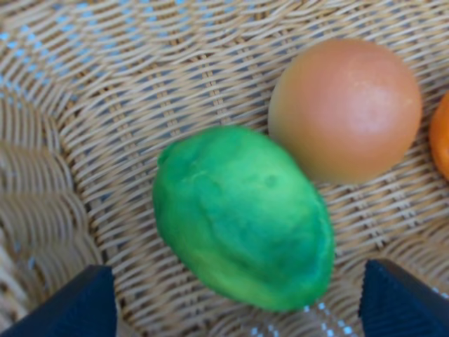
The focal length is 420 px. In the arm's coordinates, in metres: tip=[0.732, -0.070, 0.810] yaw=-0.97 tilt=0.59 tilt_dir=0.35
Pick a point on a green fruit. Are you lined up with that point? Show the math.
Green fruit: at (243, 217)
Spot straight below the gripper: (228, 271)
Error right in the picture ≈ 0.004 m
Error up in the picture ≈ 0.018 m
Picture right, in the arm's axes = (cos(yaw), sin(yaw)) = (cos(-0.97), sin(-0.97)) = (0.565, -0.825)
Picture up, in the arm's axes = (-sin(yaw), cos(yaw)) = (0.825, 0.565)
Move = error right * picture right + error up * picture up = 0.004 * (0.565, -0.825) + 0.018 * (0.825, 0.565) = (0.017, 0.007) m
New position = tip + move = (0.732, -0.070) + (0.017, 0.007) = (0.749, -0.063) m
Distance to move = sqrt(0.017^2 + 0.007^2) = 0.018 m
Lined up (within 0.02 m)? 0.018 < 0.02, so yes
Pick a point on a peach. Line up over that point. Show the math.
Peach: at (345, 109)
Spot straight below the gripper: (228, 271)
Error right in the picture ≈ 0.050 m
Error up in the picture ≈ 0.062 m
Picture right, in the arm's axes = (cos(yaw), sin(yaw)) = (cos(-0.97), sin(-0.97)) = (0.565, -0.825)
Picture up, in the arm's axes = (-sin(yaw), cos(yaw)) = (0.825, 0.565)
Move = error right * picture right + error up * picture up = 0.050 * (0.565, -0.825) + 0.062 * (0.825, 0.565) = (0.079, -0.006) m
New position = tip + move = (0.732, -0.070) + (0.079, -0.006) = (0.811, -0.076) m
Distance to move = sqrt(0.079^2 + (-0.006)^2) = 0.079 m
Lined up already (within 0.02 m)? 0.079 >= 0.02, so no
